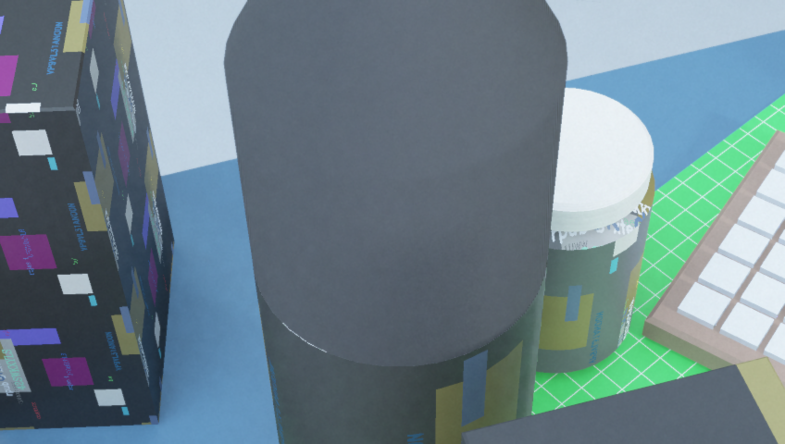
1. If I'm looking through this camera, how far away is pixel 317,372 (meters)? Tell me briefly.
0.41 m, roughly.
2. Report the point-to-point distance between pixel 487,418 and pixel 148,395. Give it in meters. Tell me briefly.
Best guess: 0.17 m.
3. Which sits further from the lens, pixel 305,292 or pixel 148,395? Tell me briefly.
pixel 148,395
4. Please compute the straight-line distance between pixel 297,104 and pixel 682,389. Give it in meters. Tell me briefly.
~0.13 m
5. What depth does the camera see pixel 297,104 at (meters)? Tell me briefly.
0.33 m, roughly.
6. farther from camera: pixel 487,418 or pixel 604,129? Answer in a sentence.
Pixel 604,129 is deeper.
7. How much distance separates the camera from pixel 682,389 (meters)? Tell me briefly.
About 0.37 m.
